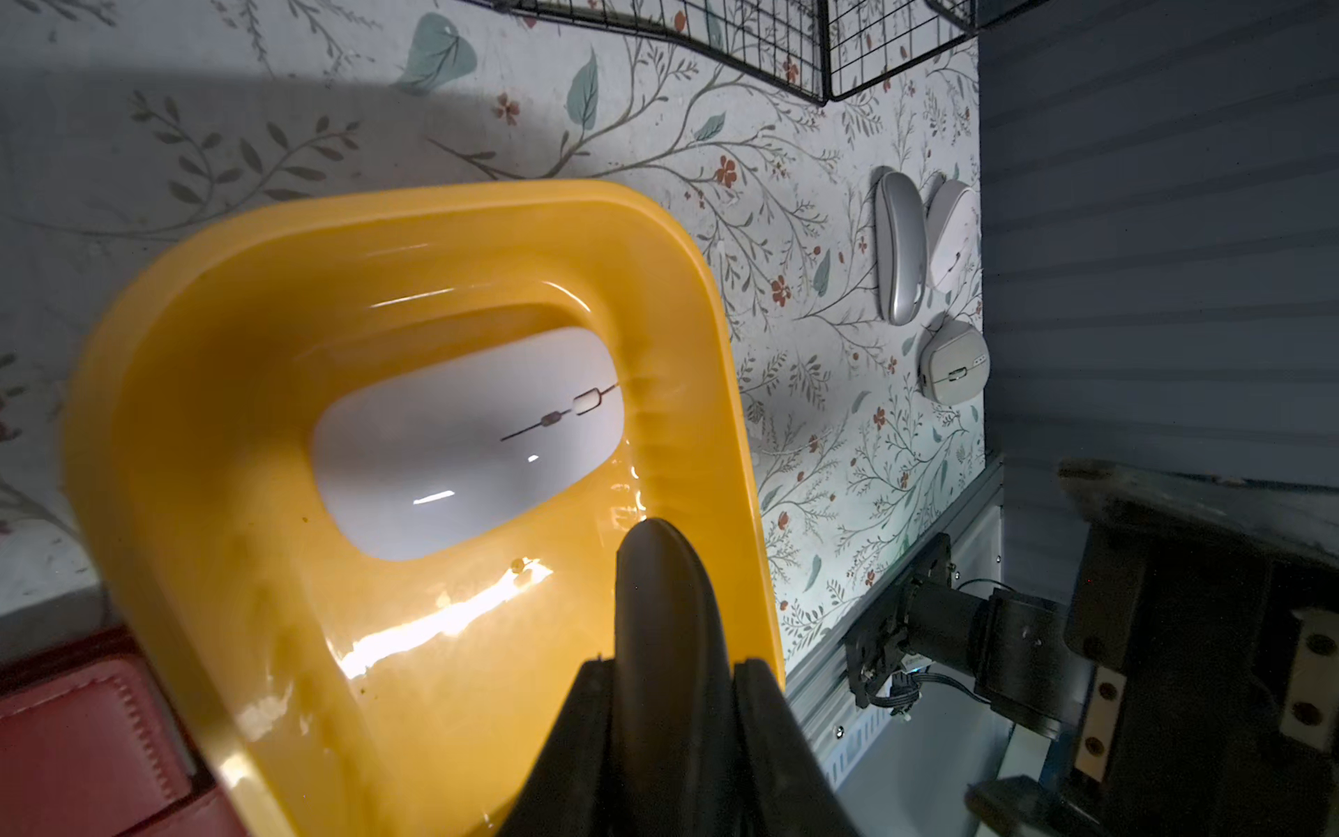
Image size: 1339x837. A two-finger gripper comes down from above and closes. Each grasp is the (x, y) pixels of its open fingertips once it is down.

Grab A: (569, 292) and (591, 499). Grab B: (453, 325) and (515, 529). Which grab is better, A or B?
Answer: B

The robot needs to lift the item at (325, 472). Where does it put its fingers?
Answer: [[452, 320], [522, 529]]

